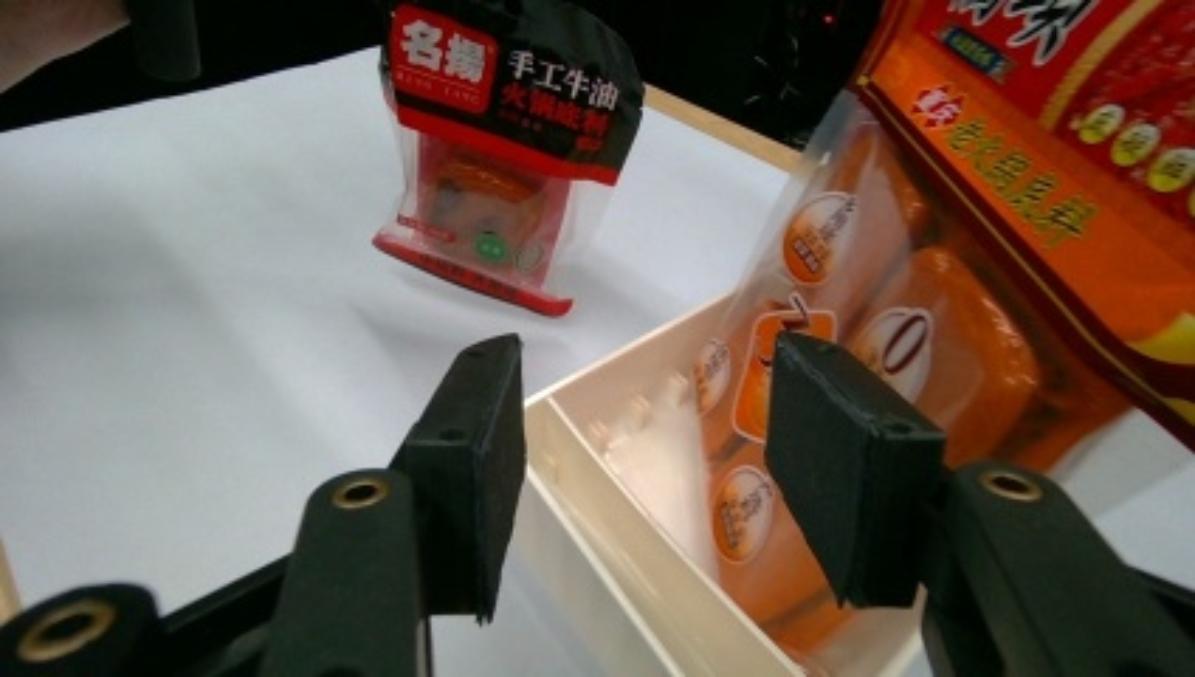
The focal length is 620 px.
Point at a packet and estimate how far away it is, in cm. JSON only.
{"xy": [511, 86], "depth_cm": 22.6}
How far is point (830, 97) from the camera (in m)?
2.121
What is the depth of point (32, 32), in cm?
25.0
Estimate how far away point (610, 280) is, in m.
0.379
